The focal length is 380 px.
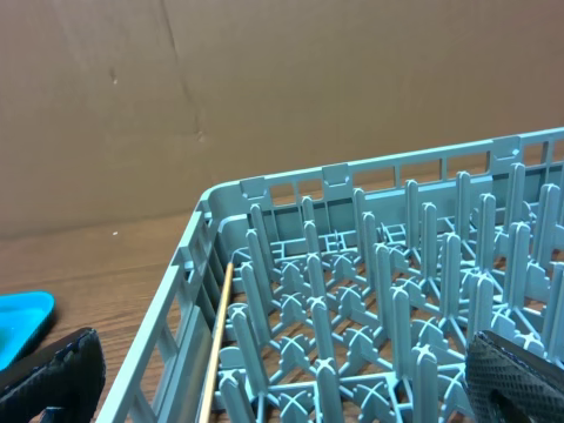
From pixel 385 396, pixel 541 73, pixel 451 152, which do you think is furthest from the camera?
pixel 541 73

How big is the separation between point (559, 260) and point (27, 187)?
76.2cm

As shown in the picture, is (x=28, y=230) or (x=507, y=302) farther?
(x=28, y=230)

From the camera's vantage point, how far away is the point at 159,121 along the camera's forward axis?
1.927 ft

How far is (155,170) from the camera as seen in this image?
62.5 cm

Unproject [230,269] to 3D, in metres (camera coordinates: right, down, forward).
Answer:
(-0.057, 0.065, 0.427)

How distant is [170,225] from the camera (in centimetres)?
61.7

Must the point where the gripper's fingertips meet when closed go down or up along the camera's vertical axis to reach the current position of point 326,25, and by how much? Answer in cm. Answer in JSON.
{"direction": "up", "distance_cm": 29.2}

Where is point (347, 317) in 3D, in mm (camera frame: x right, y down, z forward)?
(60, 97, 349)

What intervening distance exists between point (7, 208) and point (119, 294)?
0.362m

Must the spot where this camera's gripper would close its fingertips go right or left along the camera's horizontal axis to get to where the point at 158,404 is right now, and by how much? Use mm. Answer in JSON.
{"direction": "left", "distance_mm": 75}

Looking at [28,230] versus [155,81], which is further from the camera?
[28,230]

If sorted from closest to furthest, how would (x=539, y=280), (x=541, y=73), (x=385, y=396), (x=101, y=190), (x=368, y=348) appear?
(x=385, y=396)
(x=368, y=348)
(x=539, y=280)
(x=541, y=73)
(x=101, y=190)

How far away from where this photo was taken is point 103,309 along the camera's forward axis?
1.449 feet

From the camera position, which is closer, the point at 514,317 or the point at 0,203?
the point at 514,317

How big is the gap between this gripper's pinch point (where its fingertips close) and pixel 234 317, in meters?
0.158

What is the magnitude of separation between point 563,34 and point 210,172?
21.80 inches

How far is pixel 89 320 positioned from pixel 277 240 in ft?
0.761

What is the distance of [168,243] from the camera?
0.563 metres

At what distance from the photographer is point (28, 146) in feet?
1.995

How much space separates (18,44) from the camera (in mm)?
537

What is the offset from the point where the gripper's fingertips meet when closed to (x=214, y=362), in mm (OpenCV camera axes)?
(-54, 86, 209)

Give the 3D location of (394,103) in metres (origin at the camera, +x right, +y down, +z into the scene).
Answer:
(0.170, -0.163, 0.575)

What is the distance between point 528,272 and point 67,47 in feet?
2.062

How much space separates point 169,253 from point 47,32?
0.354m

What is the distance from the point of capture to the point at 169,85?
22.12 inches

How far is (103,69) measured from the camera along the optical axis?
551 mm
